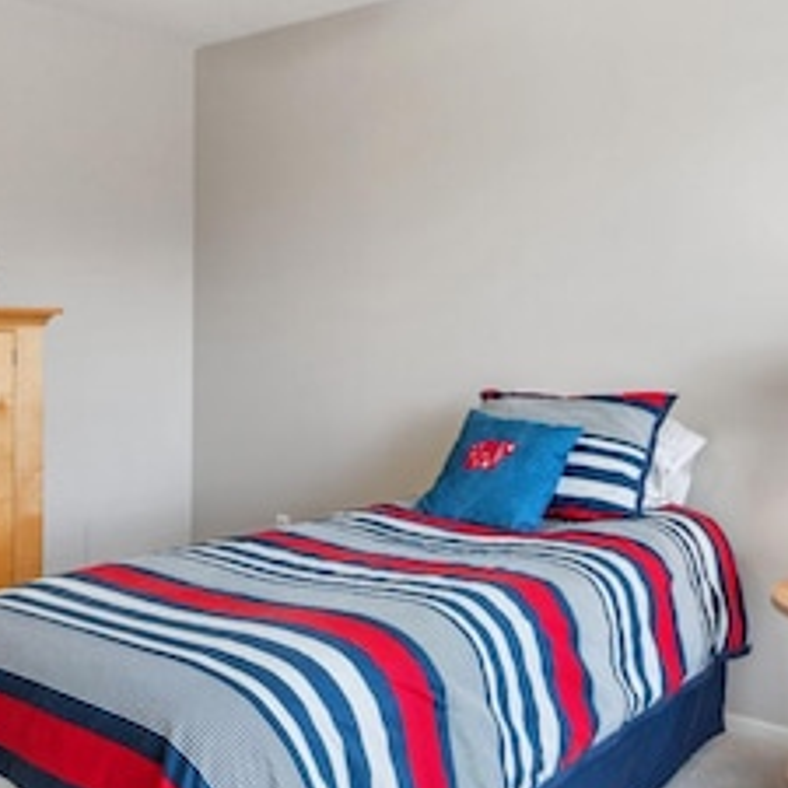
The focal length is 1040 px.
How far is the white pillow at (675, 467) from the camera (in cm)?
316.2
